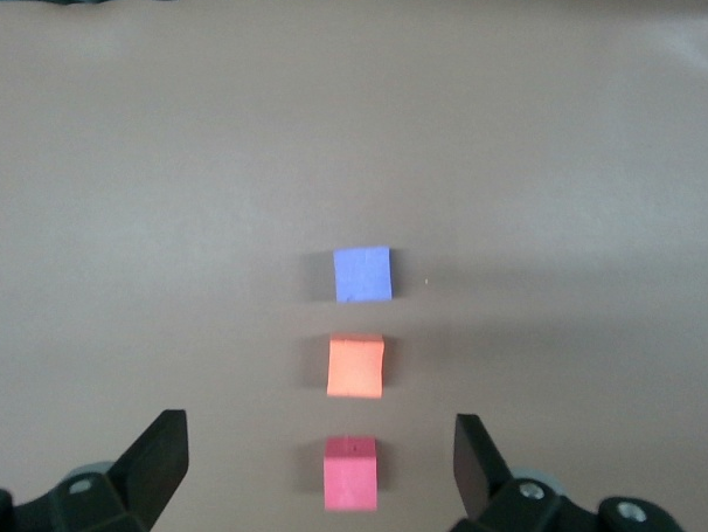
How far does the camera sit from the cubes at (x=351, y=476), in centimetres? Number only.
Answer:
51
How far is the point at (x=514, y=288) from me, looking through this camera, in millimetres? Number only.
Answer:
563
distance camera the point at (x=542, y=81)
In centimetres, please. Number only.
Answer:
56
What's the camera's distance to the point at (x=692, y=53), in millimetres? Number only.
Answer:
557
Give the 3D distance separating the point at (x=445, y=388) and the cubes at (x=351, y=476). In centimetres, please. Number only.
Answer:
16
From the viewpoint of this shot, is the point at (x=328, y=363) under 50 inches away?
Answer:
Yes
